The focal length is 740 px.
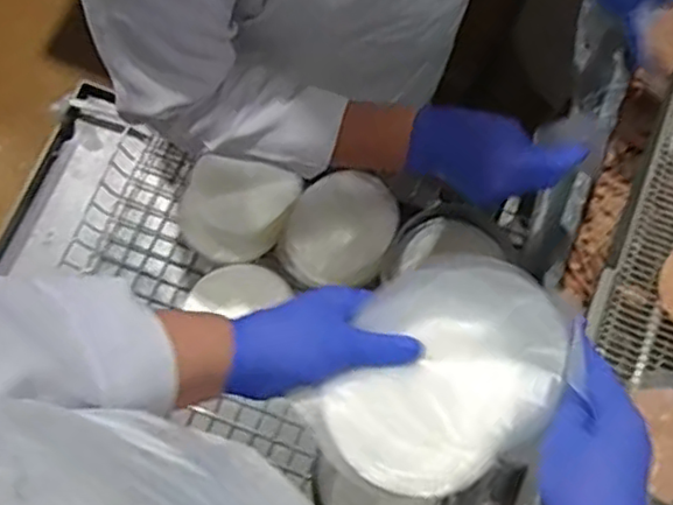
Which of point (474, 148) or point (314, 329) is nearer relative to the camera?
point (314, 329)

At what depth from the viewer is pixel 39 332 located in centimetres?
39.6

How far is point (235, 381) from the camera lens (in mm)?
488

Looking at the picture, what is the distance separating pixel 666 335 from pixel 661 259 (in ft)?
0.23

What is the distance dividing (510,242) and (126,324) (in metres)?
0.56

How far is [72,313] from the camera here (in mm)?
417

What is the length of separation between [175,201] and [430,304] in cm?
52.3

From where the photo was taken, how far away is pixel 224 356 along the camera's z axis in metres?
0.48

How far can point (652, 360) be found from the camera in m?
0.62

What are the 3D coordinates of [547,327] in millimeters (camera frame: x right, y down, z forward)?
(146, 52, 506)

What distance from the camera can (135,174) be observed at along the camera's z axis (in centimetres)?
95.1

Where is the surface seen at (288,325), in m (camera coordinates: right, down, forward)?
(-0.032, 0.049, 0.501)

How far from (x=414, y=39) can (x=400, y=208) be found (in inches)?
9.07

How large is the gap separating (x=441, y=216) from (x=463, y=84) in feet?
1.86

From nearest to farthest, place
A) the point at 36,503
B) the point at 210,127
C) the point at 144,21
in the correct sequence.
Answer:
the point at 36,503 → the point at 144,21 → the point at 210,127

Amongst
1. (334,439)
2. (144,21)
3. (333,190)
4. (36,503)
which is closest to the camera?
(36,503)

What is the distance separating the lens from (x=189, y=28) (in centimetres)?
59.3

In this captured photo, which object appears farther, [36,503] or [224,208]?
[224,208]

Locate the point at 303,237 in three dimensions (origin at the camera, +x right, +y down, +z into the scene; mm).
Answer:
(-40, -19, 910)

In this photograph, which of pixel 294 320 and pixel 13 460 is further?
pixel 294 320

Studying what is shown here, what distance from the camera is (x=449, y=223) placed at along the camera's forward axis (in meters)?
0.88

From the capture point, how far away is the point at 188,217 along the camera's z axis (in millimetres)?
916

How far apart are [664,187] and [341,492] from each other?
45.0 centimetres
